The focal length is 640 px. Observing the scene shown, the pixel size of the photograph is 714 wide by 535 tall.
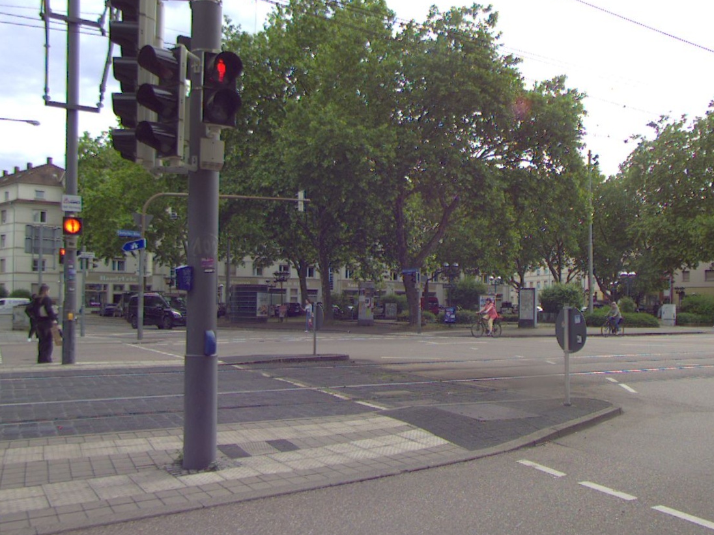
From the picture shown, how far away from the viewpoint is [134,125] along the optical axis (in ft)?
16.3

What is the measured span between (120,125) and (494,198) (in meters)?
28.2

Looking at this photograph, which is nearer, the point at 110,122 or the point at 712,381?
the point at 110,122

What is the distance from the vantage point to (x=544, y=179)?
39.0 meters

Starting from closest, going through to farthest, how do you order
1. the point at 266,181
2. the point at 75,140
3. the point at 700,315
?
1. the point at 266,181
2. the point at 700,315
3. the point at 75,140

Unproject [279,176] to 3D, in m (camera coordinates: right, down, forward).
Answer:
(-4.57, -5.10, 37.90)

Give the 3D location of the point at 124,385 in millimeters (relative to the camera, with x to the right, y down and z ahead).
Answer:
(-3801, 1861, 10488)

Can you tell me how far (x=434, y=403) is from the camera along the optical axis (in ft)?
28.3

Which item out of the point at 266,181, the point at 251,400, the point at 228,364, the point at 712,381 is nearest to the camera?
the point at 251,400

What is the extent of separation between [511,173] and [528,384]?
1072 inches

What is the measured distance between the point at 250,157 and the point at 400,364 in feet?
100

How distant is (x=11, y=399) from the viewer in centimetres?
886

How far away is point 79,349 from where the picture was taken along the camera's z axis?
19172mm

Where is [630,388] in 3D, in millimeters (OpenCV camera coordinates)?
(4489, 1921, 10398)

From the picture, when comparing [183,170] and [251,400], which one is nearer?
[183,170]

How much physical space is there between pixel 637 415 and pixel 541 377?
360 centimetres

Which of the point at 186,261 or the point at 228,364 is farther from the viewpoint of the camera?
the point at 228,364

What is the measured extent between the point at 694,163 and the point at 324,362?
211 ft

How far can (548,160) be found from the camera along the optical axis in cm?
3581

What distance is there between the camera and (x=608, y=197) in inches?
2970

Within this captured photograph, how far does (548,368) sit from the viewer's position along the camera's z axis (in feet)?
43.6

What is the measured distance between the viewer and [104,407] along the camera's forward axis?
8278 mm

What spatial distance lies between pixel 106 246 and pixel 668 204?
6488 cm
